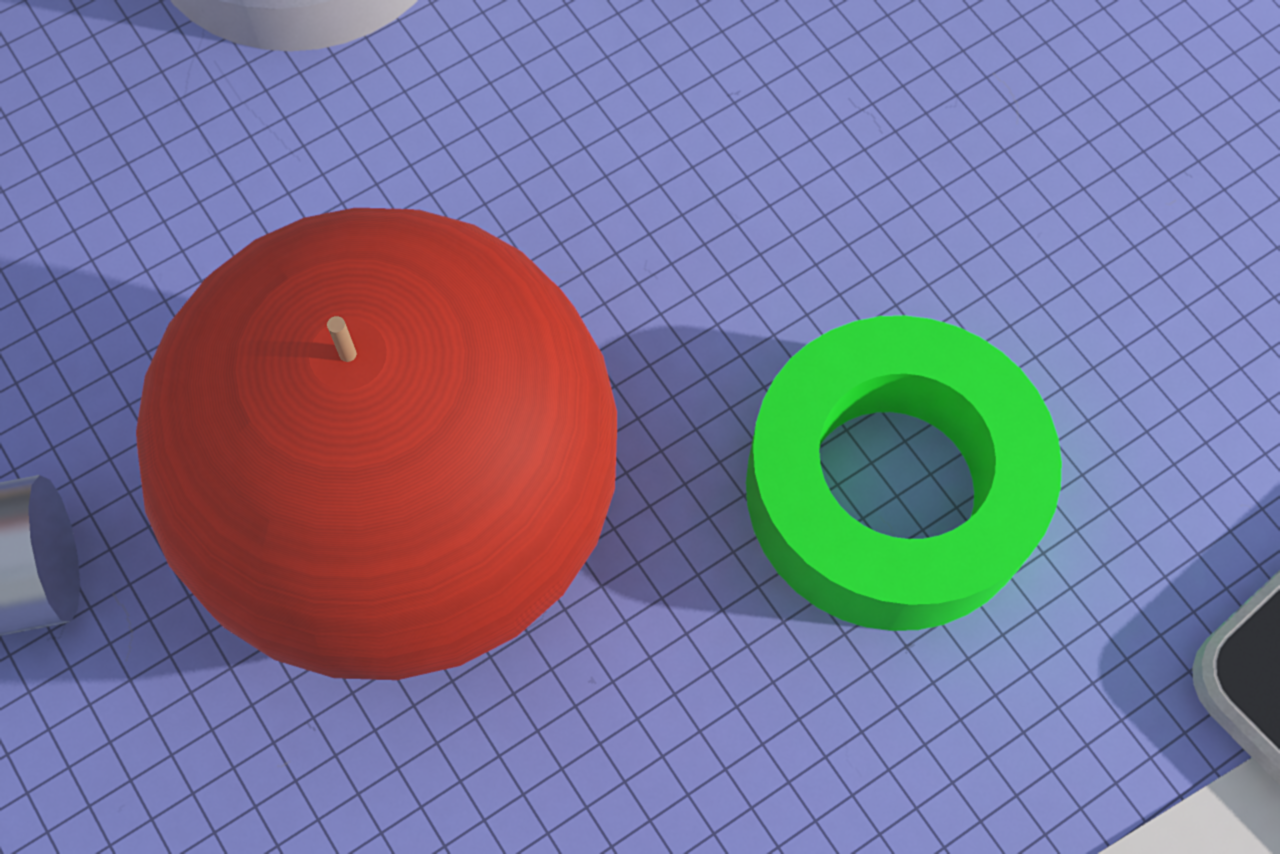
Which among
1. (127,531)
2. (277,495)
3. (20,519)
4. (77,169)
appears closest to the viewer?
(277,495)

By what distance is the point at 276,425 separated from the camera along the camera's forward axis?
0.23 m

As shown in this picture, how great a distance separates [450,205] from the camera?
12.69 inches

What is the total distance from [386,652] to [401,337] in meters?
0.05

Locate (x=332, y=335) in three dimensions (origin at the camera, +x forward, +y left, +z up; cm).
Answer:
(22.1, 4.3, 1.3)

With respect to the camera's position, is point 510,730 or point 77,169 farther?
point 77,169

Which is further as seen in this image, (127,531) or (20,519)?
(127,531)

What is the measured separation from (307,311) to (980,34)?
0.18 meters

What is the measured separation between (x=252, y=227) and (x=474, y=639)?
0.385 ft

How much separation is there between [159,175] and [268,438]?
0.12 meters

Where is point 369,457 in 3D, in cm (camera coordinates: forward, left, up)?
(22.6, 3.9, -0.4)

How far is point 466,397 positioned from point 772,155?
122 mm

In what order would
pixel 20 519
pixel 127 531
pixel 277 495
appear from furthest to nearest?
1. pixel 127 531
2. pixel 20 519
3. pixel 277 495

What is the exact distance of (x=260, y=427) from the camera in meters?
0.23

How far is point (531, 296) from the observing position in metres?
0.25

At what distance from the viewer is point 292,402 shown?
0.23 metres

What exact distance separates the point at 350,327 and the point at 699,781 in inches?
4.18

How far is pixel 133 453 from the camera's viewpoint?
0.30 m

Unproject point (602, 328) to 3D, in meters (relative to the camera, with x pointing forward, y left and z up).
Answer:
(0.312, 0.007, 0.020)

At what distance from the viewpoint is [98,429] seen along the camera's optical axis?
303mm

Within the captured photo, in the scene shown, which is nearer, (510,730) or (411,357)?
(411,357)

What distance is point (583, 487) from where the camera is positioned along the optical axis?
0.25 metres

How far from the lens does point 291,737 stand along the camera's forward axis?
282 millimetres
